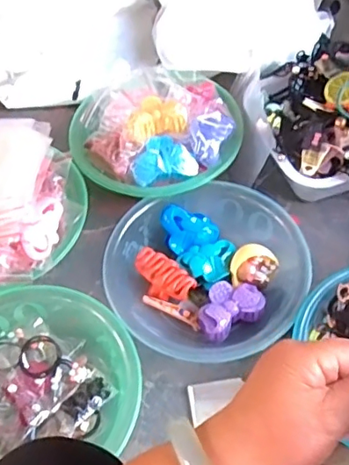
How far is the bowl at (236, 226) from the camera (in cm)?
67.6
